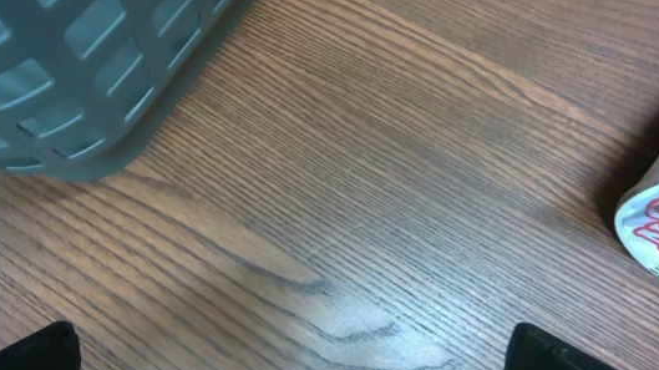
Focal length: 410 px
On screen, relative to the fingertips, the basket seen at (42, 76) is higher.
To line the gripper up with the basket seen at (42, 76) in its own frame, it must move 0.052 m up.
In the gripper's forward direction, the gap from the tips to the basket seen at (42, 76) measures 0.060 m.
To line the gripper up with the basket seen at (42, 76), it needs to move 0.076 m left.
